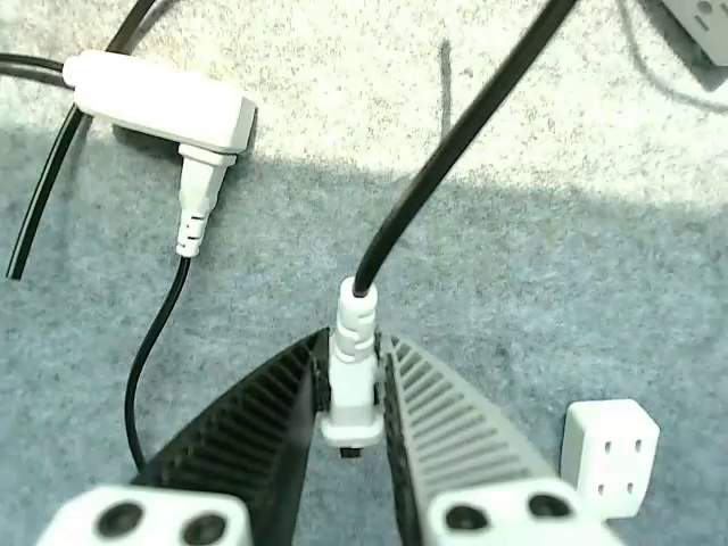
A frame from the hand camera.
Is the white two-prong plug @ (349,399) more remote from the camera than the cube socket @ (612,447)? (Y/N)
N
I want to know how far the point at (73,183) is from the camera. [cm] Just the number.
18.1
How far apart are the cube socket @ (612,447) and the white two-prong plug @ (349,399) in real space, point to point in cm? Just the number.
12.9
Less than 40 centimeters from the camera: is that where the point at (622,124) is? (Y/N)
Y
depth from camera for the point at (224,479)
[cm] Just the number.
8.4
